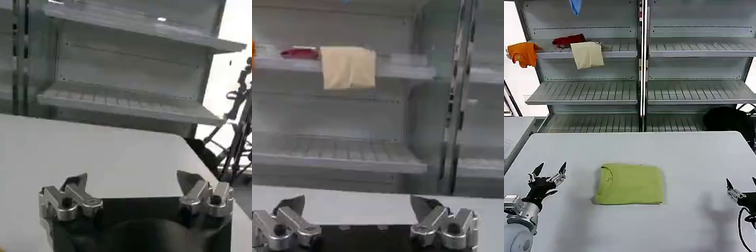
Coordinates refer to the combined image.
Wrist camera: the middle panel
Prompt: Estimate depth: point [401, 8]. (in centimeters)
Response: 134.9

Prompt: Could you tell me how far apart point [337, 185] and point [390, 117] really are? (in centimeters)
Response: 45.3

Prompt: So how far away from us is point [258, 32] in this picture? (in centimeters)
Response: 127.2

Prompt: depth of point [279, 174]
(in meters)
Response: 1.317

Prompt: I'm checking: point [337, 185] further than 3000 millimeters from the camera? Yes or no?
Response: No

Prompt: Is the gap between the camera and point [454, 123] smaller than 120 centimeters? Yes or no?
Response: Yes

